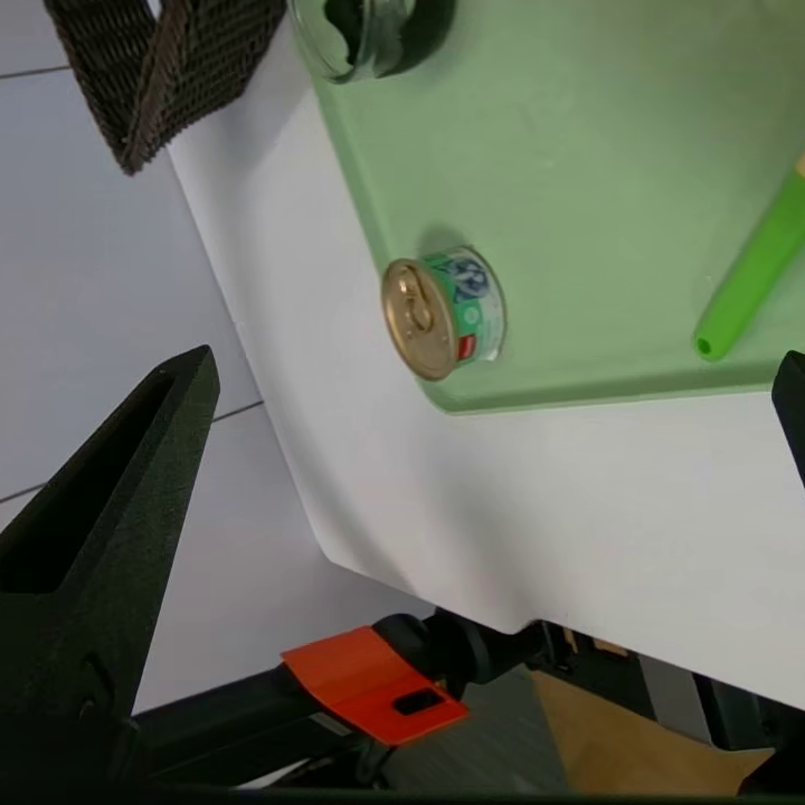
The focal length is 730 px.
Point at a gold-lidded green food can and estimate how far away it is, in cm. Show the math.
Position in the image: (442, 300)
Opposite edges: (432, 254), (457, 368)
Size in pixels = √((457 − 432)² + (368 − 254)²) = 117 px
Physical size ≈ 5.8 cm
Depth = focal length × physical size ÷ size in pixels = 730 × 5.8 ÷ 117 = 36.2 cm
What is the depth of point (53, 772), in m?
0.055
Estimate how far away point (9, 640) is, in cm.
6.7
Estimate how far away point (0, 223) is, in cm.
73.2
